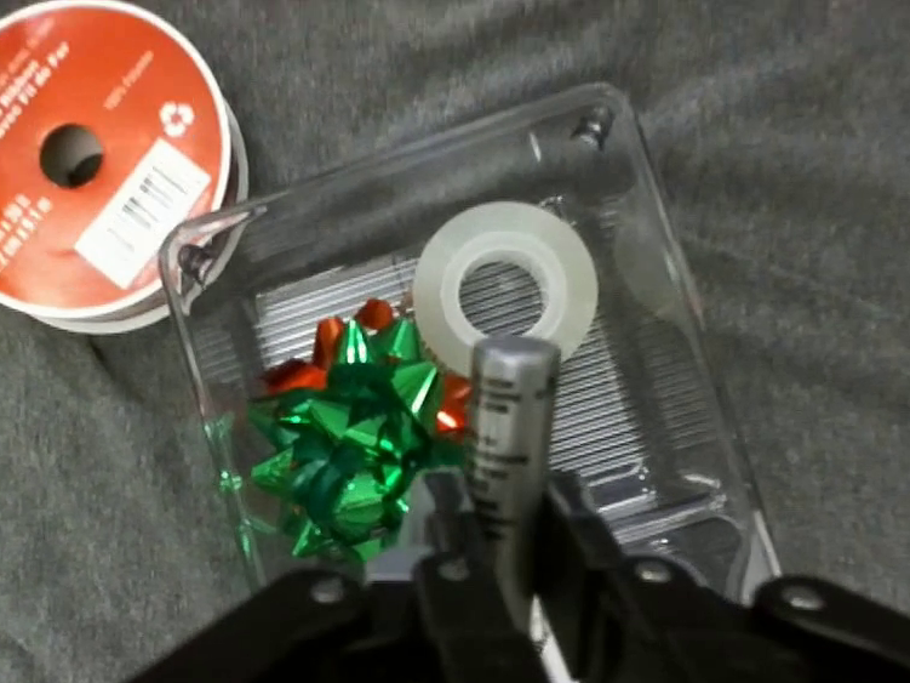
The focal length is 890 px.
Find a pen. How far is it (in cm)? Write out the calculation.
Pixel: (514, 405)
Opposite edges: (467, 473), (543, 481)
Span in pixels = √((543 - 467)² + (481 - 473)²) = 76 px
True span ≈ 1.3 cm
Depth = focal length × true span / span in pixels = 890 × 1.3 / 76 = 15.2 cm
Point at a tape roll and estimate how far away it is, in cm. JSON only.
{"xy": [578, 272], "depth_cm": 26.5}
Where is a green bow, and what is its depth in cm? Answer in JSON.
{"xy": [359, 442], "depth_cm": 23.9}
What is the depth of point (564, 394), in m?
0.280
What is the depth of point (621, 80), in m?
0.276
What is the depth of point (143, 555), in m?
0.300
